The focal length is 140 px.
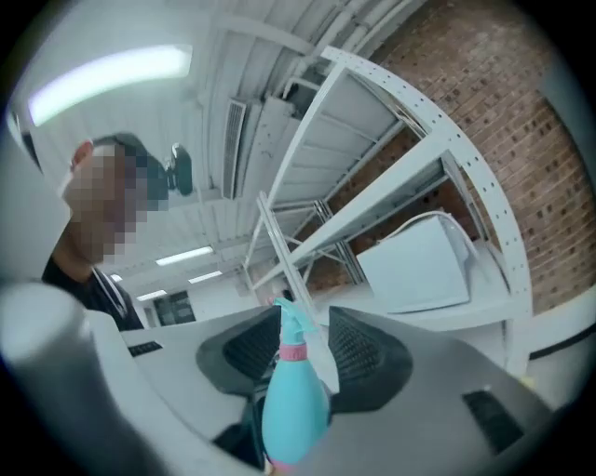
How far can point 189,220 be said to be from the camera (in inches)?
85.02

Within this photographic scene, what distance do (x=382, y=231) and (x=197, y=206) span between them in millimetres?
2353

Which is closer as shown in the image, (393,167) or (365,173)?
(393,167)

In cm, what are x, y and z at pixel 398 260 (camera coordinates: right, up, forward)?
(29.7, -6.9, 38.0)

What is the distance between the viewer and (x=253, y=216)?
311.6 centimetres

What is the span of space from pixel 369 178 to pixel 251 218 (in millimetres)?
2766

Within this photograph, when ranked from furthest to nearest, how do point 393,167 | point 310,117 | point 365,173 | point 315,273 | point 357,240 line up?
point 315,273
point 357,240
point 365,173
point 310,117
point 393,167

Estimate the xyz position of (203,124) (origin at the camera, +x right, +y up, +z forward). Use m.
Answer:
(-0.978, 1.147, 0.998)

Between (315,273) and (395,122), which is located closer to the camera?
(395,122)

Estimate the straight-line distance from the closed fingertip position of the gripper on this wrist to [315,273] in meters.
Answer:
1.852

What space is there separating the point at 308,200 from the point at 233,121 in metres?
1.003

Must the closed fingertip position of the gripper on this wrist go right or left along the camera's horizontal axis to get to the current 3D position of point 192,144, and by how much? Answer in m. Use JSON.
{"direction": "left", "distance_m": 1.174}

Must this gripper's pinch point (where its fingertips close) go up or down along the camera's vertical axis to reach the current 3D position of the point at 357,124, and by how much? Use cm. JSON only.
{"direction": "up", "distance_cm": 67.0}

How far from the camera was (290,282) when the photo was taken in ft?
3.234

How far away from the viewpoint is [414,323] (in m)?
0.327

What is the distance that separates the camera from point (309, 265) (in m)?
1.014

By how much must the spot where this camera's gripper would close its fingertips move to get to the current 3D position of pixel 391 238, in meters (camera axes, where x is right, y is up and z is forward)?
(0.286, 0.053, 0.285)

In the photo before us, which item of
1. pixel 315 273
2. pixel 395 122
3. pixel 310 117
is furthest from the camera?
pixel 315 273

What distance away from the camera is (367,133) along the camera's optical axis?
2.266 feet

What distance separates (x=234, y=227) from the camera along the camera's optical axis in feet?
10.431

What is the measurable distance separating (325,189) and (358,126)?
59.4 centimetres

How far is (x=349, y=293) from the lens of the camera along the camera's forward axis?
40.09 inches

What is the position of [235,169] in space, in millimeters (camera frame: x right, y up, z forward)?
(-741, 773, 1395)

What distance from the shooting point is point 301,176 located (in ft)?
2.855

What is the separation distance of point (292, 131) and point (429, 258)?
5.051 ft

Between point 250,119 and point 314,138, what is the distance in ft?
2.859

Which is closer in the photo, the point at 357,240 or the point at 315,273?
the point at 357,240
